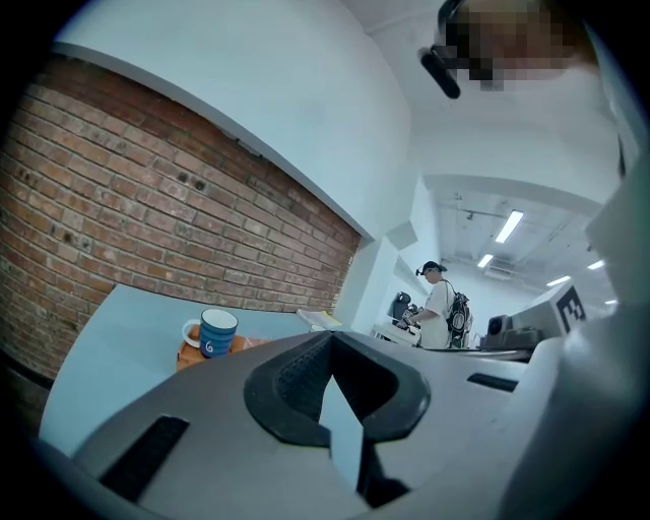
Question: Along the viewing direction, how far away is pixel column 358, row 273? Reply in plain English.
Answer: From where the picture was taken, pixel column 358, row 273 is about 114 cm away.

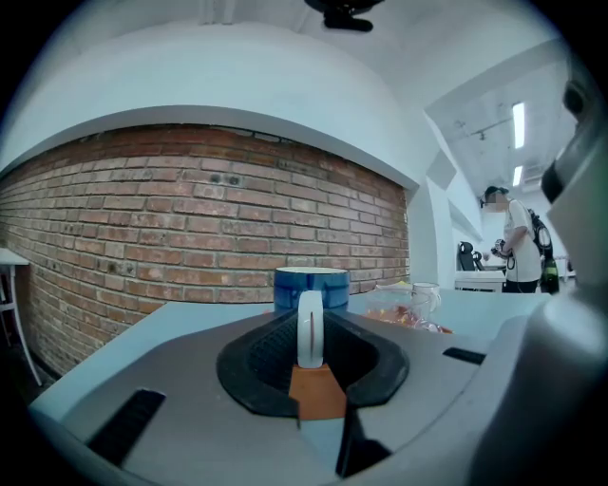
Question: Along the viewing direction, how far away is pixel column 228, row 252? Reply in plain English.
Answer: From where the picture was taken, pixel column 228, row 252 is about 45 cm away.

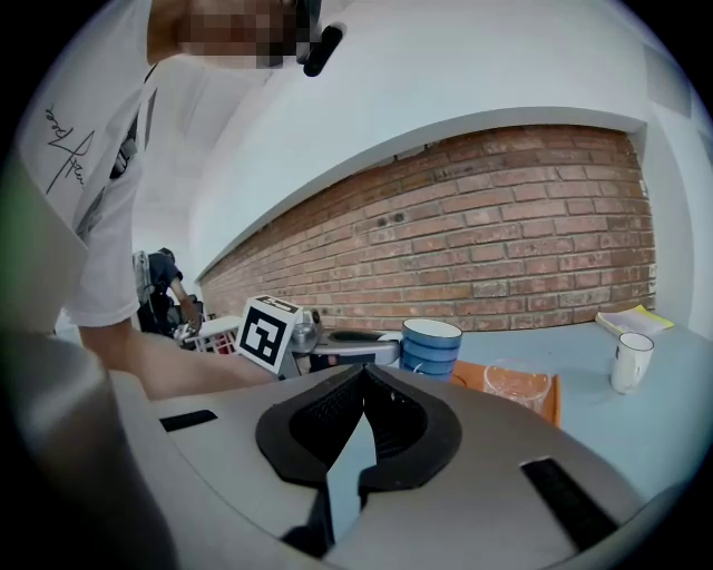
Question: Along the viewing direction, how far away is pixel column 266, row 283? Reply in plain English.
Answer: From where the picture was taken, pixel column 266, row 283 is about 112 cm away.

